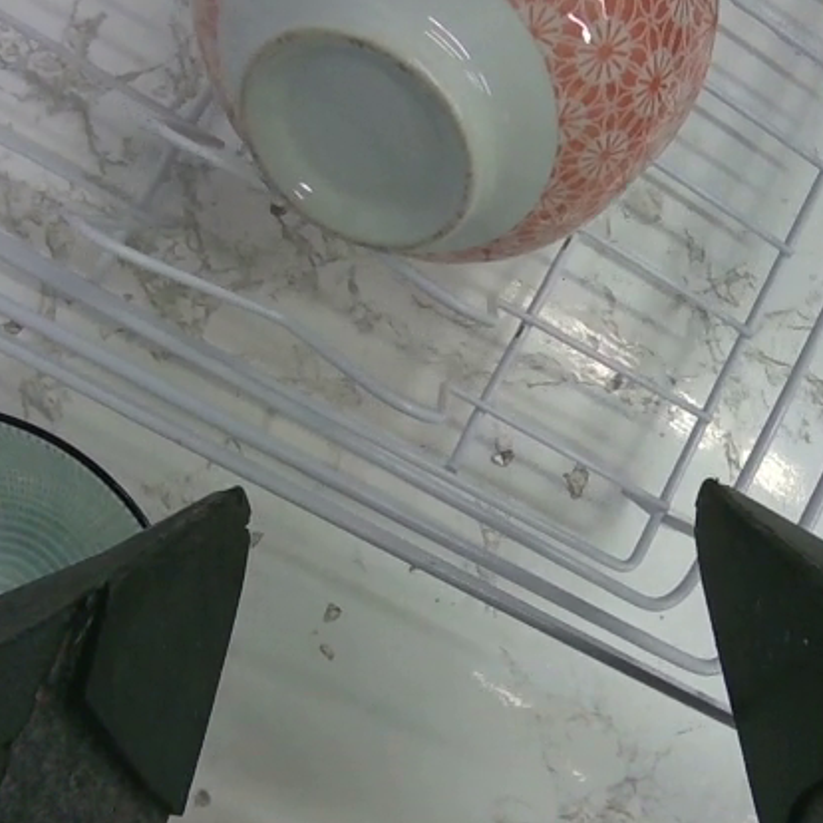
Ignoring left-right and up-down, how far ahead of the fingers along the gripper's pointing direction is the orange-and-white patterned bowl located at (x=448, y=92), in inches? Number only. 1.6
